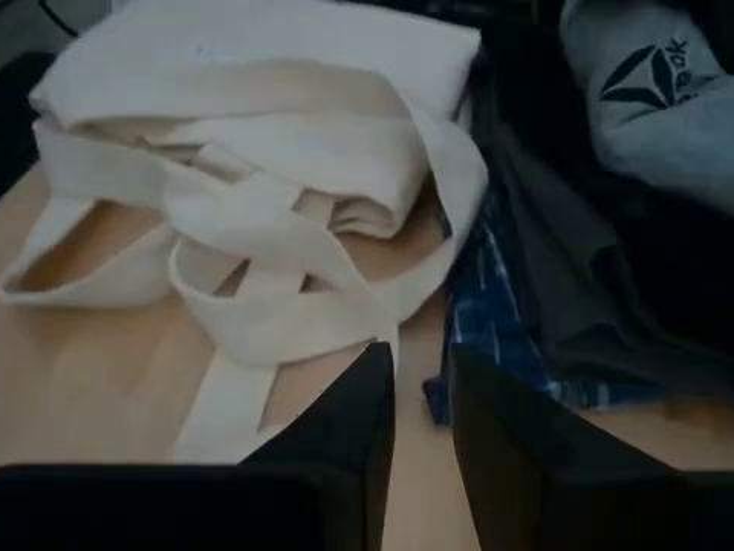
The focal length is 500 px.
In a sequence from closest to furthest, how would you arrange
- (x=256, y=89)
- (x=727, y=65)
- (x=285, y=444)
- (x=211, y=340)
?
(x=285, y=444) < (x=727, y=65) < (x=211, y=340) < (x=256, y=89)

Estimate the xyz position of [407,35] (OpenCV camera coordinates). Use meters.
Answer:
(0.030, -0.179, 0.371)

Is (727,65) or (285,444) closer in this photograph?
(285,444)

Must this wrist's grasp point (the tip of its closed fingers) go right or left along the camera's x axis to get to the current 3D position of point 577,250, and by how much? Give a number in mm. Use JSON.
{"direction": "right", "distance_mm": 79}

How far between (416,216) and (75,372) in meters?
0.20

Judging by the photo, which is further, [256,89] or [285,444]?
[256,89]

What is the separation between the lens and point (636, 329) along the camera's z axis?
0.21 meters

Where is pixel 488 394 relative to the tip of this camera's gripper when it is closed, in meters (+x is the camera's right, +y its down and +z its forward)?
(0.008, 0.000, -0.029)

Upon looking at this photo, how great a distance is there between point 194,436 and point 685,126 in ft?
0.79

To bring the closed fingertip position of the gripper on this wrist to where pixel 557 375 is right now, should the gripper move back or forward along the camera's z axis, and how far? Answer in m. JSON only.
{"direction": "forward", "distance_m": 0.120}

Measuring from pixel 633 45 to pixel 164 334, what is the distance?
259 millimetres

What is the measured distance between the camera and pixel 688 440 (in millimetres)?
228

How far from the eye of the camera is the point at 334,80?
1.062 ft

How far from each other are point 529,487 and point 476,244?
21.9 centimetres

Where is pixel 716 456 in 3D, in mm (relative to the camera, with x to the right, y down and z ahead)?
(160, 83, 223)

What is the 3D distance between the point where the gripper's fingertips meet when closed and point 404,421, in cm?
13.3

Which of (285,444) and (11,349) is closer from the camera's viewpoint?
(285,444)

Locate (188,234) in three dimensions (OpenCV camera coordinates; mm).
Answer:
(-93, -21, 260)

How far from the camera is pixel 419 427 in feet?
0.76

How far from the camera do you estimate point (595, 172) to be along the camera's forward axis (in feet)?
0.76

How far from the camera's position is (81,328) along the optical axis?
0.26 metres

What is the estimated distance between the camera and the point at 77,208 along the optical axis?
0.980 feet

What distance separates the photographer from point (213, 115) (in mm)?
340

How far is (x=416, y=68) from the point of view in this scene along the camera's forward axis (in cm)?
34.3

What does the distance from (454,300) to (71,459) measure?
196mm

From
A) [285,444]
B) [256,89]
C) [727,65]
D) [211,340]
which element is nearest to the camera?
[285,444]

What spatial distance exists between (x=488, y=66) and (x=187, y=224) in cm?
23.0
